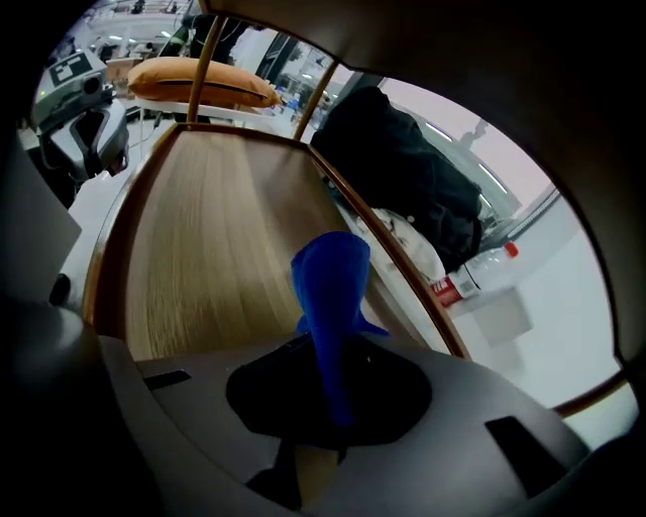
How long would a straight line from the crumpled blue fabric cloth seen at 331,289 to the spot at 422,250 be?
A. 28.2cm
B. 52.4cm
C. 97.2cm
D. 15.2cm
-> A
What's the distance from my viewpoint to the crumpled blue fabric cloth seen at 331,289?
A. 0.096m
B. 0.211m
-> A
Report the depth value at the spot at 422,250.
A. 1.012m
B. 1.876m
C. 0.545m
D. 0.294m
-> D
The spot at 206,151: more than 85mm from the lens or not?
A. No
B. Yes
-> B
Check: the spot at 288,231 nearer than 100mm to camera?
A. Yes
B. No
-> B
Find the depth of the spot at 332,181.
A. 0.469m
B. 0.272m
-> B
